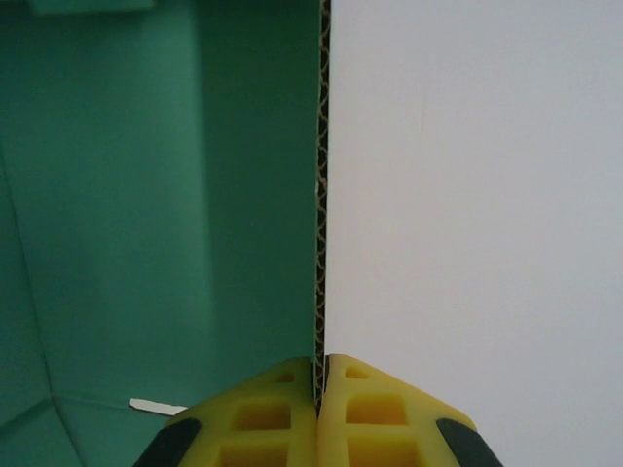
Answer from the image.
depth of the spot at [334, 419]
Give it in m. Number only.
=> 0.063
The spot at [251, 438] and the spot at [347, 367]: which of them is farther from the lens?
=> spot at [347, 367]
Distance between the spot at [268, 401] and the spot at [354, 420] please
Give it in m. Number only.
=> 0.017
